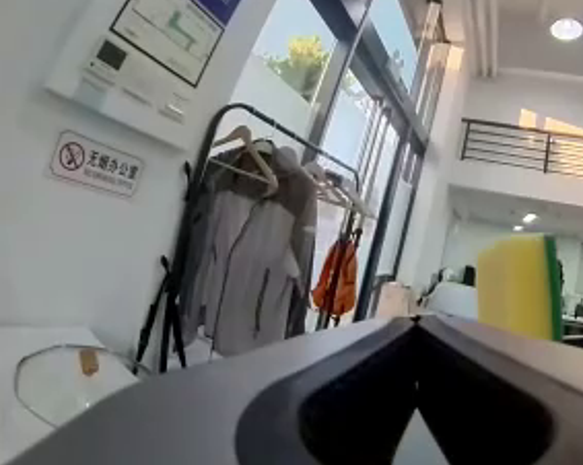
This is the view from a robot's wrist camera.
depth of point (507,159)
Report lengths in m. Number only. 3.80
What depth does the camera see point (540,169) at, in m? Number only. 3.51
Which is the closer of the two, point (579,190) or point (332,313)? point (332,313)
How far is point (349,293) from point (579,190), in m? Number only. 4.00
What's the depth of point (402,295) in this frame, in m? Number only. 3.19
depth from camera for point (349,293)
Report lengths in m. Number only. 1.98
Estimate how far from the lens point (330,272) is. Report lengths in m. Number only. 2.01
